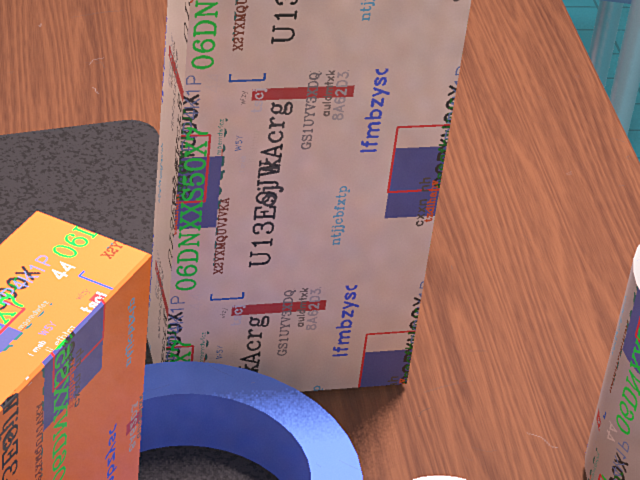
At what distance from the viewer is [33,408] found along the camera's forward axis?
46.8 cm

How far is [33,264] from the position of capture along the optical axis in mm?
495

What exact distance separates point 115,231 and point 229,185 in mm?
141

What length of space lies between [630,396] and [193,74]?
177 millimetres

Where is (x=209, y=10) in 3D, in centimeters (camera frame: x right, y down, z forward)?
(-3.4, -7.1, 60.0)

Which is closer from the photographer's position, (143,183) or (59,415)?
(59,415)

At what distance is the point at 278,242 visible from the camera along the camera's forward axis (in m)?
0.66

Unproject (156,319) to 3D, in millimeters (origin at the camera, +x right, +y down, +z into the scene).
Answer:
(-58, 28, 697)

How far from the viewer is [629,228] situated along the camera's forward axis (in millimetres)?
814

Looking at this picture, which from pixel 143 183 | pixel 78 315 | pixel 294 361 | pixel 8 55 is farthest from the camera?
pixel 8 55

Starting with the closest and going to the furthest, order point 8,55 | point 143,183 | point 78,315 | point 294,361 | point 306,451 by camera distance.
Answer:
point 78,315, point 306,451, point 294,361, point 143,183, point 8,55

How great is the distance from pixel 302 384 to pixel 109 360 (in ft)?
0.68

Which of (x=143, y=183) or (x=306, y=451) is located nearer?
(x=306, y=451)

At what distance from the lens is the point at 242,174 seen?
64.1 centimetres

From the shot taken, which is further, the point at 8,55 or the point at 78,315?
the point at 8,55

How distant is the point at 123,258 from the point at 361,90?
154 millimetres

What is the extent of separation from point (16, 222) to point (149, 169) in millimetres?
66

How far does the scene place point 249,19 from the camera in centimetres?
60.5

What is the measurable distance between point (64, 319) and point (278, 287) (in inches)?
7.91

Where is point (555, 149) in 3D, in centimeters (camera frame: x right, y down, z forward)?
(10.3, -4.0, 85.6)

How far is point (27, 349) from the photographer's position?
0.47 meters

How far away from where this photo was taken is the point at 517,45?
92.5 cm

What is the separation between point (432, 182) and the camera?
66.1cm
